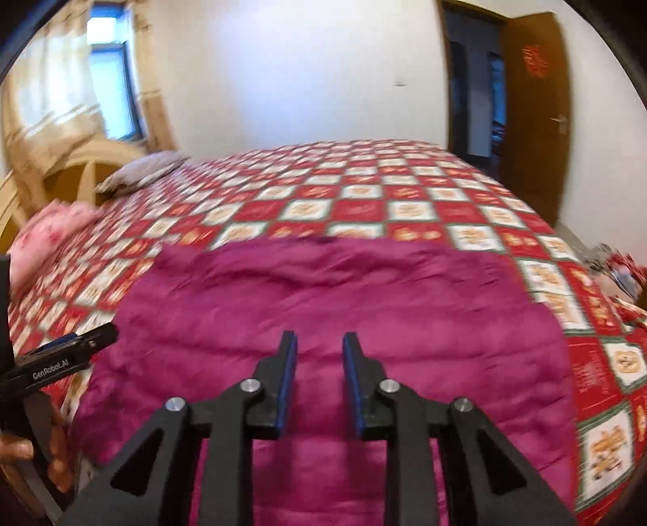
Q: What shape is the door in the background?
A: The door is a tall rectangle.
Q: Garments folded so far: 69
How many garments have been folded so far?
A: 69 garments have been folded so far.
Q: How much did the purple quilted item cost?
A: I can't tell its price from the photo.
Q: Estimate how far from the lens the grey striped pillow at column 141, row 172 is. A rough figure will do.
A: 1094 millimeters
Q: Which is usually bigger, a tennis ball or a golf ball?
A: A tennis ball is usually bigger than a golf ball.
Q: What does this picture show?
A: It shows a bedroom with a bed under a patterned cover, a purple quilted item laid on top, and black gripper jaws in the foreground.
